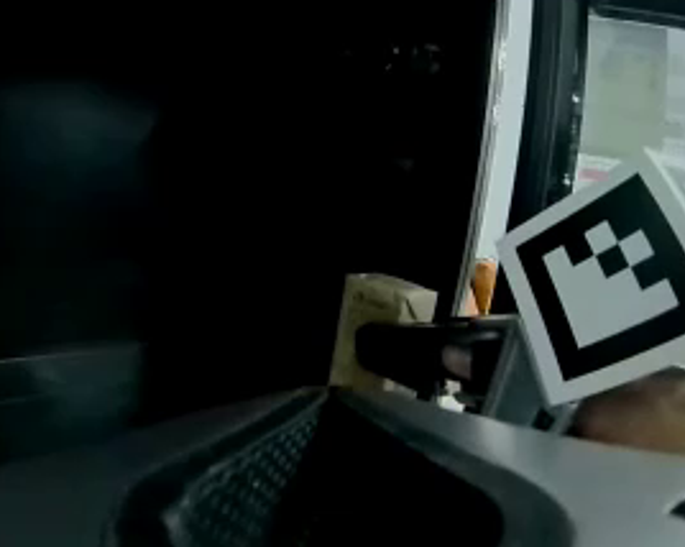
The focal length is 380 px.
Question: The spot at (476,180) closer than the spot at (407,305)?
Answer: No

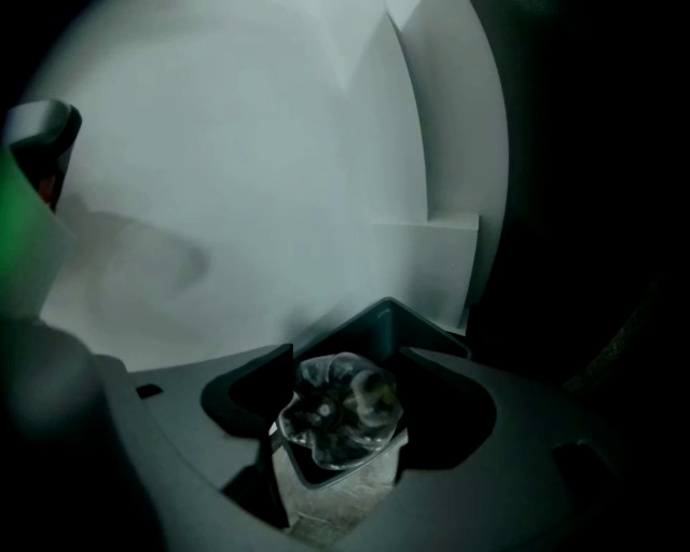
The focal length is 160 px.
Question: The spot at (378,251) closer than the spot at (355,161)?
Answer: No

